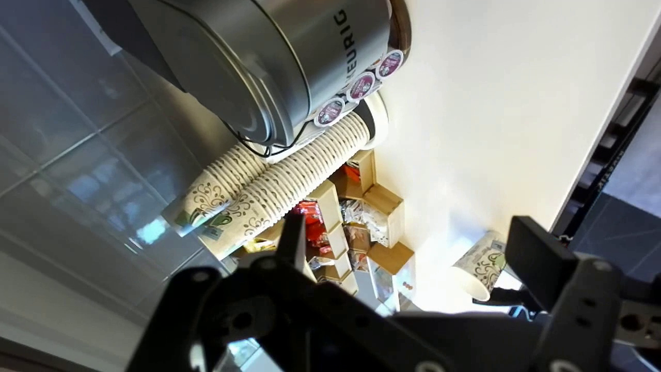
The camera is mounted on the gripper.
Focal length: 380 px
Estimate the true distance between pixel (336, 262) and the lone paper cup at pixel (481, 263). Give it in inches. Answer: It's about 20.4 in.
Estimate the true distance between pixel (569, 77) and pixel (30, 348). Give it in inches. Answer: It's about 26.3 in.
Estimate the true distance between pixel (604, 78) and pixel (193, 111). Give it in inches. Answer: It's about 26.4 in.
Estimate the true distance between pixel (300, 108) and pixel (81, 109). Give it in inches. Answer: It's about 20.1 in.
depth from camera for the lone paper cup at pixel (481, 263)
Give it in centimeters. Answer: That's 68.9 cm.
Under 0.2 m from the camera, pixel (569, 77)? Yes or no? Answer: no
